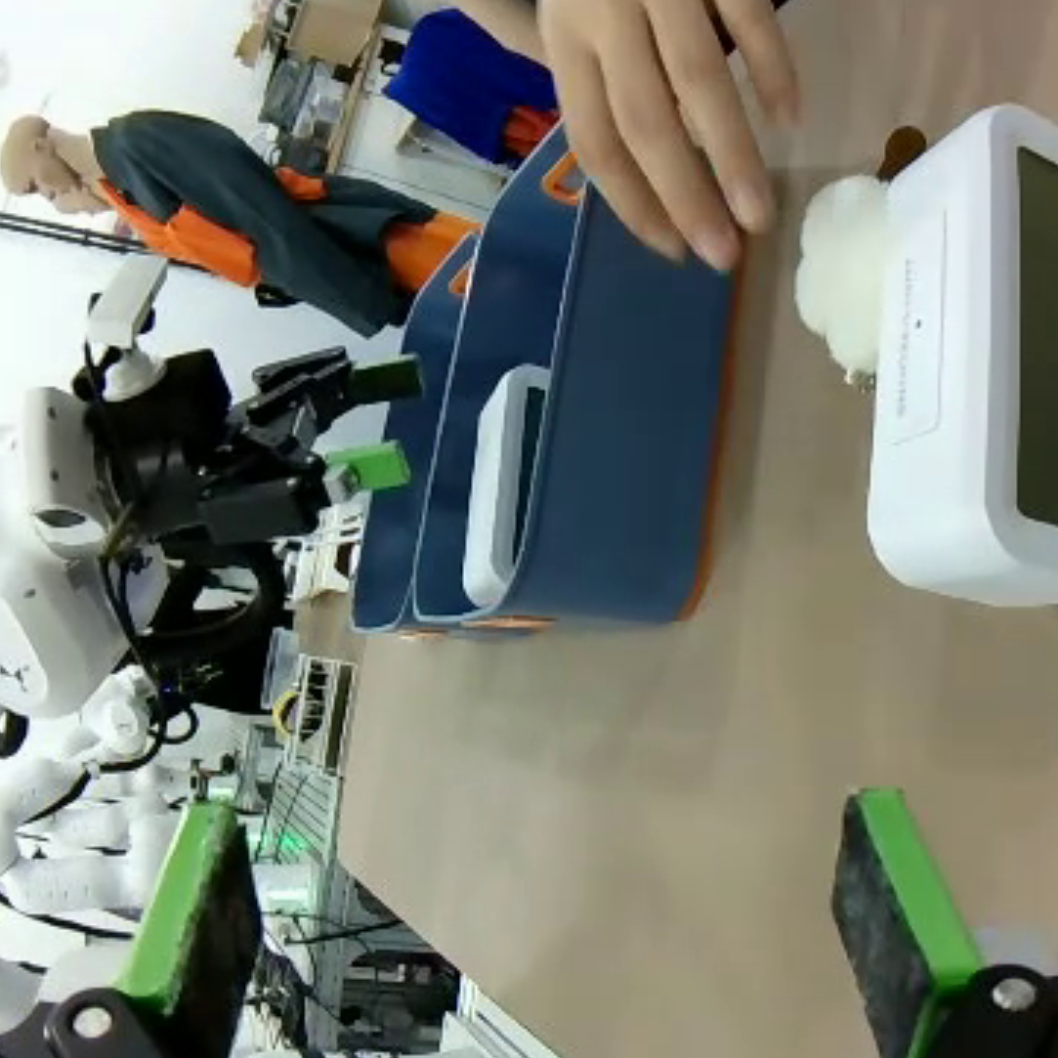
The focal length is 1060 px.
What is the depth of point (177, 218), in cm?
198.5
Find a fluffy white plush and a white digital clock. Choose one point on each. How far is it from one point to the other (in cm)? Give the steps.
Fluffy white plush: pixel (848, 247), depth ≈ 38.1 cm
White digital clock: pixel (1012, 417), depth ≈ 25.1 cm
Offset in the image plane ≈ 7.8 cm
Depth offset = 38.1 − 25.1 = 13.0 cm
Distance = √(offset in the image plane² + depth offset²) = √(7.8² + 13.0²) = 15.2 cm
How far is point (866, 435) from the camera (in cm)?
41.9
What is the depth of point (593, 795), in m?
0.581
